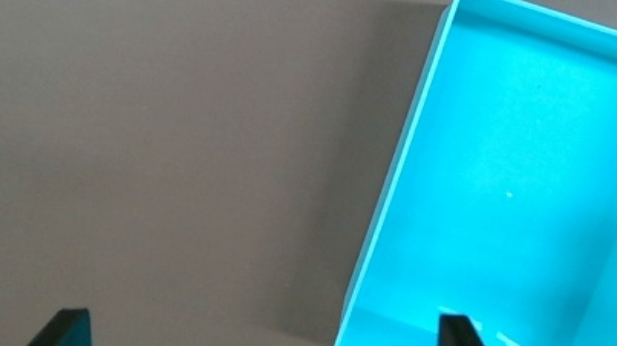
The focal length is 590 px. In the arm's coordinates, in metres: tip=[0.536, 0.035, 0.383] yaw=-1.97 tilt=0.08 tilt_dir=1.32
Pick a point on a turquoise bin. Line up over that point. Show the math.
Turquoise bin: at (571, 155)
Going straight down, the gripper lands at: (324, 122)
Error right in the image ≈ 0.223 m
Error up in the image ≈ -0.031 m
Image right, in the arm's axes = (cos(yaw), sin(yaw)) = (cos(-1.97), sin(-1.97)) = (-0.389, -0.921)
Image up, in the arm's axes = (-sin(yaw), cos(yaw)) = (0.921, -0.389)
Move = error right × image right + error up × image up = 0.223 × (-0.389, -0.921) + (-0.031) × (0.921, -0.389) = (-0.115, -0.193) m
Goal = tip + move = (0.536, 0.035) + (-0.115, -0.193) = (0.421, -0.158) m
Distance to move = √((-0.115)² + (-0.193)²) = 0.225 m
Already lined up (within 0.02 m)? 0.225 ≥ 0.02, so no
